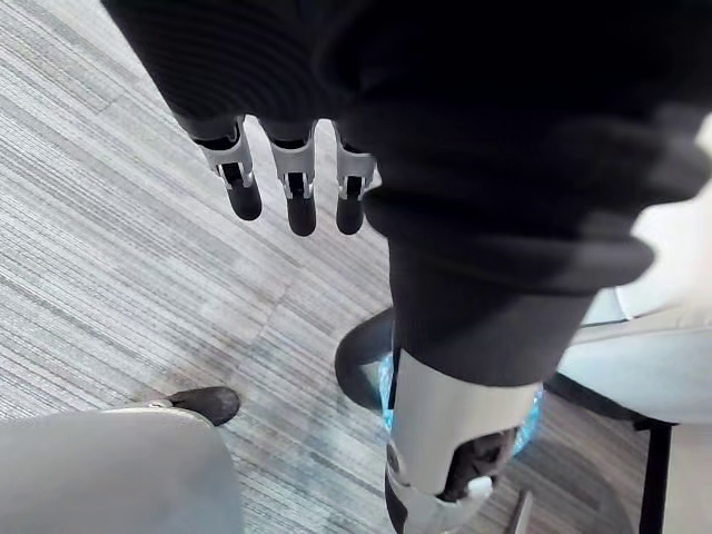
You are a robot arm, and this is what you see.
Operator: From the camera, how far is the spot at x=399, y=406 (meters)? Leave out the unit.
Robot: 0.088
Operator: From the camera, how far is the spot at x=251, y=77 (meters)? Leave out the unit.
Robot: 0.073
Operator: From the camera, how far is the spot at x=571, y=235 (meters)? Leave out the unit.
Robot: 0.054
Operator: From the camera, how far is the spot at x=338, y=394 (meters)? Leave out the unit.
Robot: 0.606
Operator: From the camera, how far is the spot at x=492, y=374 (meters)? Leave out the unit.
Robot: 0.070
